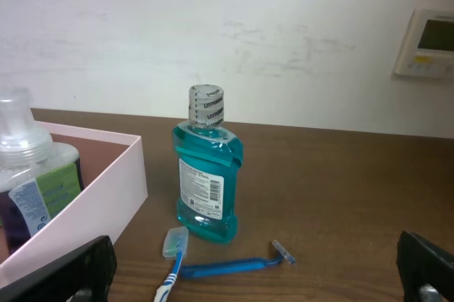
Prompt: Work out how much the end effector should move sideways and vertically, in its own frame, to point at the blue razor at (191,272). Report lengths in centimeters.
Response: left: 5 centimeters, down: 15 centimeters

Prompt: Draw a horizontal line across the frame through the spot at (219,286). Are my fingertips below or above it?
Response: above

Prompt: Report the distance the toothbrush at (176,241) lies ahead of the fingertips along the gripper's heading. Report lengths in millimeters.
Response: 160 millimeters

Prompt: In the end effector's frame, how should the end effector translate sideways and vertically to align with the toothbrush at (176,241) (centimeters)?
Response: left: 8 centimeters, down: 15 centimeters

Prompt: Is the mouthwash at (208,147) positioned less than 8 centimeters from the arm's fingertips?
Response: no

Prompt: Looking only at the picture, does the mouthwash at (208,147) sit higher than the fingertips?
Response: yes

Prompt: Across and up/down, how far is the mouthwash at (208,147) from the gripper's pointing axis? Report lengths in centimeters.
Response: left: 4 centimeters, down: 3 centimeters

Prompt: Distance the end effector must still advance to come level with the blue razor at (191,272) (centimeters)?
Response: 12 centimeters

